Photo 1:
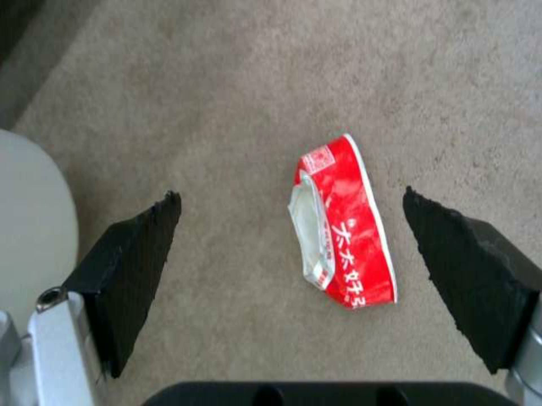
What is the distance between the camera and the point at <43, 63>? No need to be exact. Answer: 52 cm
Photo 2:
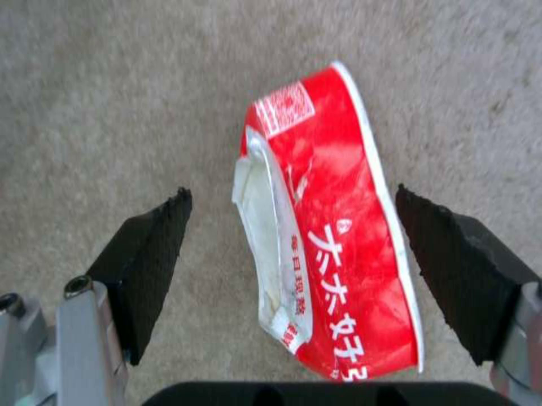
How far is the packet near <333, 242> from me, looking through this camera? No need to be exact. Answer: 18 cm
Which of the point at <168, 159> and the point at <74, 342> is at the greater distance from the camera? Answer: the point at <168, 159>
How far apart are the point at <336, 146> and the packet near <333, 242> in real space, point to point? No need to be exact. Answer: 5 cm
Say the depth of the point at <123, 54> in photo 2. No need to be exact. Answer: 24 cm
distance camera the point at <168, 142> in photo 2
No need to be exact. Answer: 23 cm
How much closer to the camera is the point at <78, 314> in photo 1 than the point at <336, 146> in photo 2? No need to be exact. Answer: 12 cm
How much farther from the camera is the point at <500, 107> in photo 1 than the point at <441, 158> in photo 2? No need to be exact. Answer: 14 cm
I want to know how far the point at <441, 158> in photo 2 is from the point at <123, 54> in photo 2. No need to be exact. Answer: 27 cm
